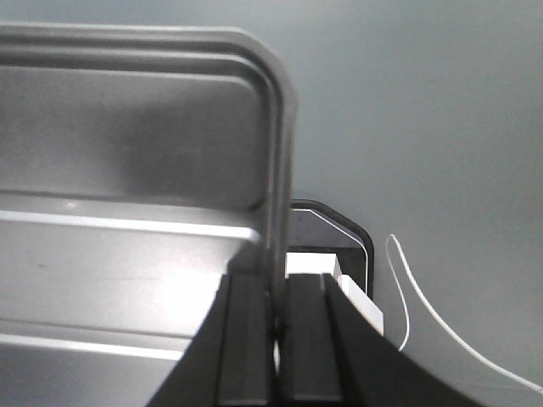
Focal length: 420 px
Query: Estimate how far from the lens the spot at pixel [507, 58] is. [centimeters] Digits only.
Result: 102.2
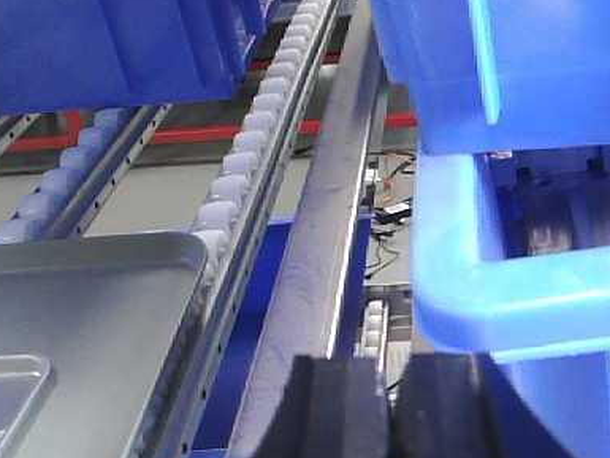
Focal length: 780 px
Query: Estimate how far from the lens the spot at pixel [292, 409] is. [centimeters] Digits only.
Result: 9.7
